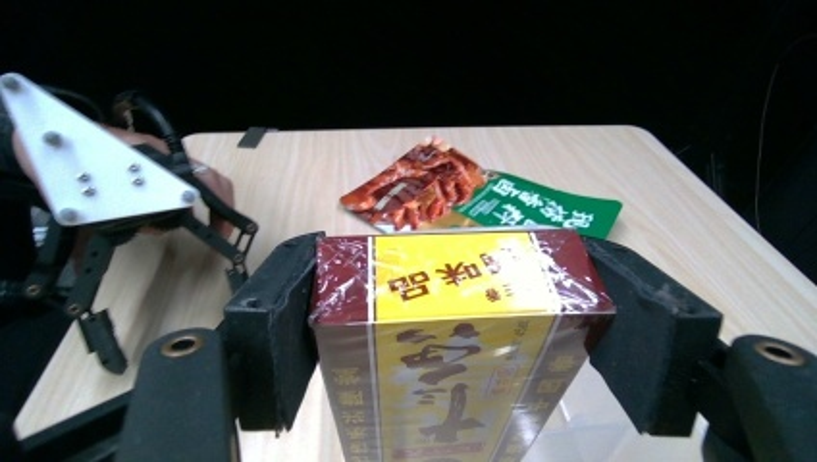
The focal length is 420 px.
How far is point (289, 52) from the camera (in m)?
0.757
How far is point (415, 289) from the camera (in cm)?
7.6
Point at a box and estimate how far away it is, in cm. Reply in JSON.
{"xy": [461, 318], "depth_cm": 7.3}
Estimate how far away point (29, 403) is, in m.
0.258
